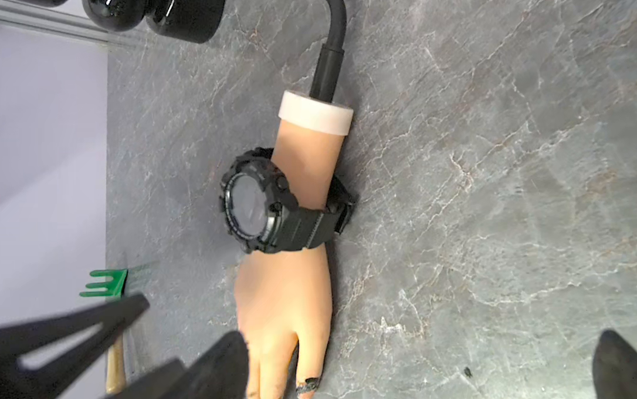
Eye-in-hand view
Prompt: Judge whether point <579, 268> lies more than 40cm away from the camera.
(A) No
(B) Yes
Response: A

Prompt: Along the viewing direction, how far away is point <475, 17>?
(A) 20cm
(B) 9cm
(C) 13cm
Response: A

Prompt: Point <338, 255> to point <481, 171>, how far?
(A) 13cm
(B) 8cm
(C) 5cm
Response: A

